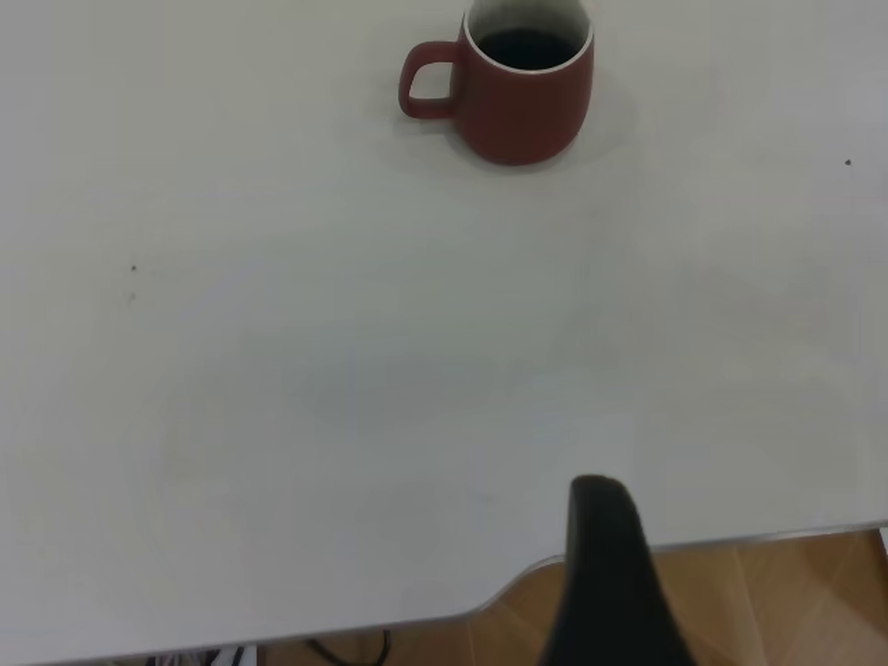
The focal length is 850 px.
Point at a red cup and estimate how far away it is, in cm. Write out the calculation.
Position in the image: (525, 88)
Edge pixels: (400, 83), (591, 83)
Apparent size = 591 - 400 = 191 px
Actual size: about 12.2 cm
Depth = focal length * actual size / apparent size = 850 * 12.2 / 191 = 54.3 cm
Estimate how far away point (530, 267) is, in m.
0.546
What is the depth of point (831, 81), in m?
0.613
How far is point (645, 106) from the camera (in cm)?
60.1
